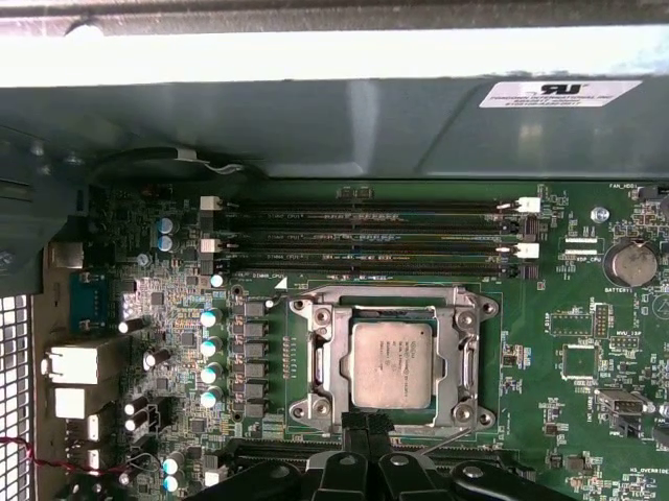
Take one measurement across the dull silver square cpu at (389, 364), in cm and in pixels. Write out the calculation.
Physical size: about 4.4 cm
Endpoints: (342, 363), (433, 366)
Size in pixels = sqrt((433 - 342)^2 + (366 - 363)^2) = 91 px
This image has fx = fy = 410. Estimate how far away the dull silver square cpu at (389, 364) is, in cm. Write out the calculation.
Depth = focal length * physical size / size in pixels = 410 * 4.4 / 91 = 19.8 cm
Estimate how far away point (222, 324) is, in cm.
21.4
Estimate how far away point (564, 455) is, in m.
0.204
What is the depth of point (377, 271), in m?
0.206
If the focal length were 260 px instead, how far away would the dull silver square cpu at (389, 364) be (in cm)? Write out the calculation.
Depth = focal length * physical size / size in pixels = 260 * 4.4 / 91 = 12.6 cm
